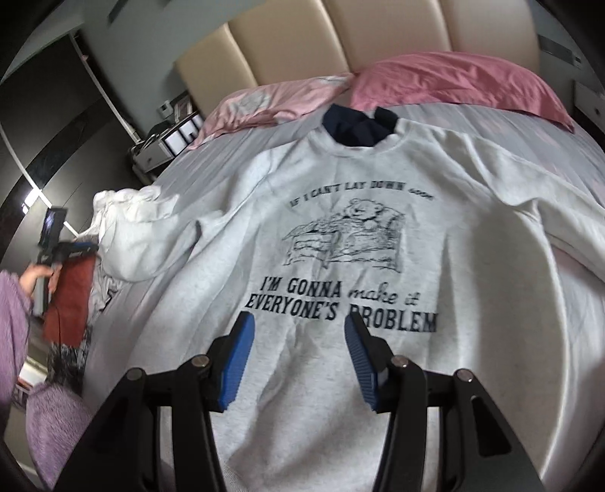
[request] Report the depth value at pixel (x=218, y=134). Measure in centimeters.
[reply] Roughly 86 centimeters from the viewpoint.
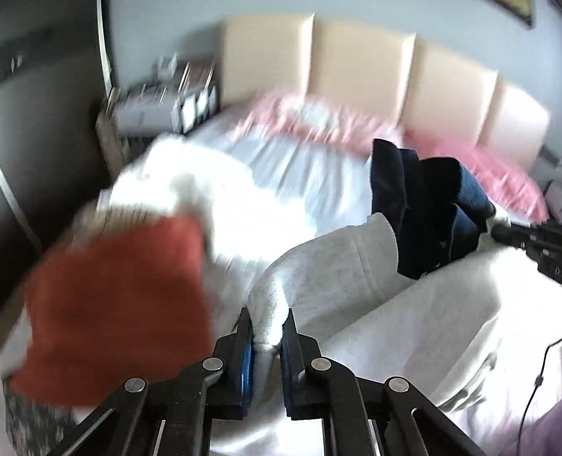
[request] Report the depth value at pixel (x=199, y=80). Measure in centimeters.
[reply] Roughly 116 centimeters from the viewpoint.
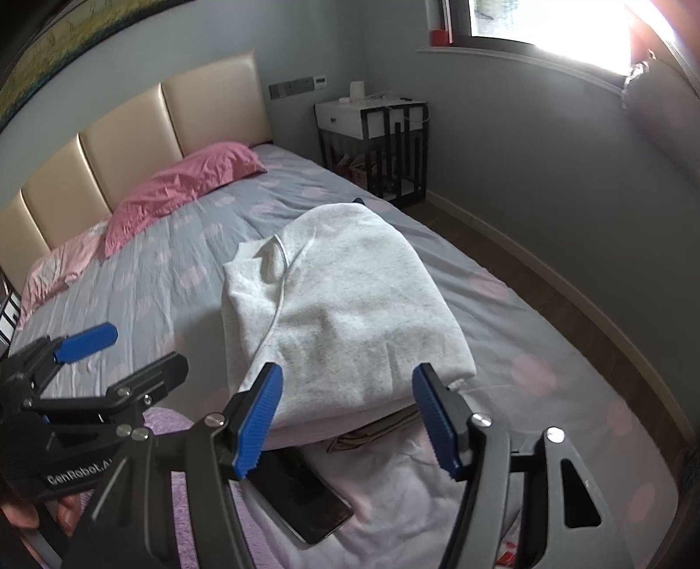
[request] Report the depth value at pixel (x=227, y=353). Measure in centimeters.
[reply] Roughly 29 centimeters from the viewpoint.
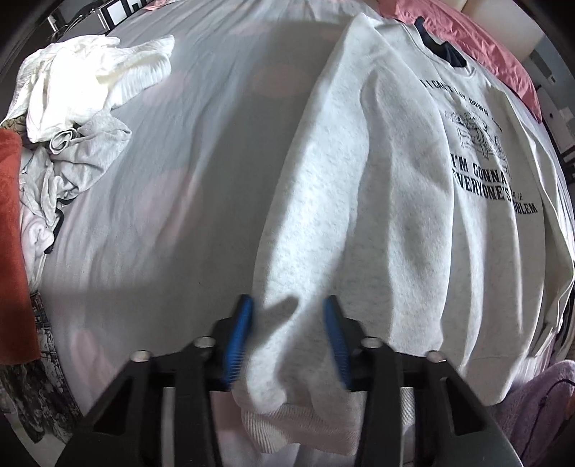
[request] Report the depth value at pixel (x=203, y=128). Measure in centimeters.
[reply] Roughly 18 centimeters from the viewpoint.
